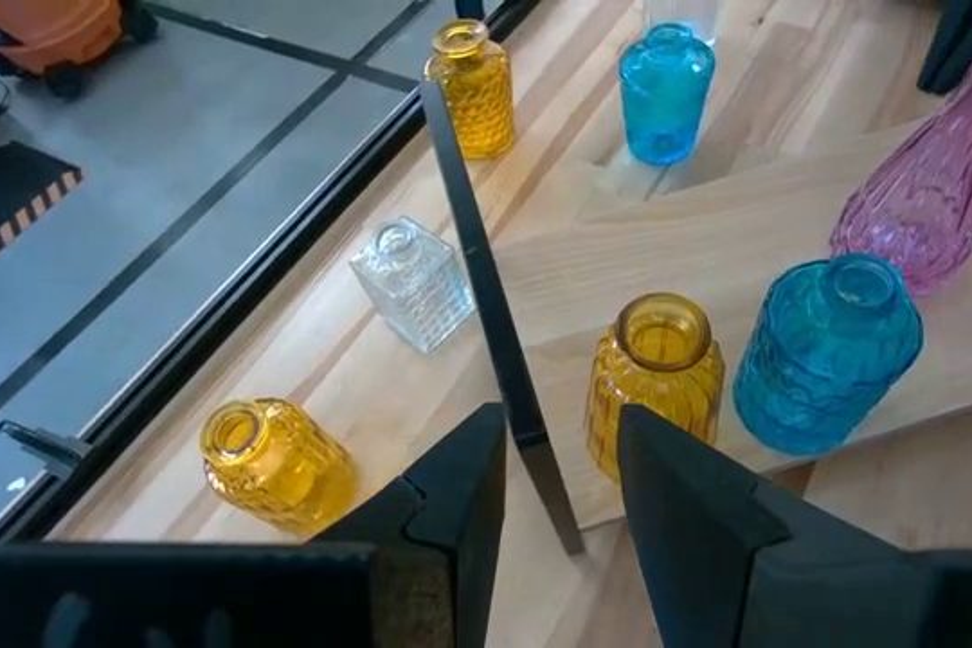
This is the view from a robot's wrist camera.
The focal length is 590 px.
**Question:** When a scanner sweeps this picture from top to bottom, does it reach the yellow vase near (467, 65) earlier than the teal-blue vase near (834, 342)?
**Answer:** yes

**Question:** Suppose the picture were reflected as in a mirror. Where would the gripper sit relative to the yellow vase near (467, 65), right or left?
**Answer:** left

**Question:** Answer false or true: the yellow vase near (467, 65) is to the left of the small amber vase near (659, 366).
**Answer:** true

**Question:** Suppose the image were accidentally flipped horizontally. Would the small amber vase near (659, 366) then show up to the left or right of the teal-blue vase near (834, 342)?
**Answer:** right

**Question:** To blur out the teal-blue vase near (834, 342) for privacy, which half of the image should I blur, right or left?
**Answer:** right

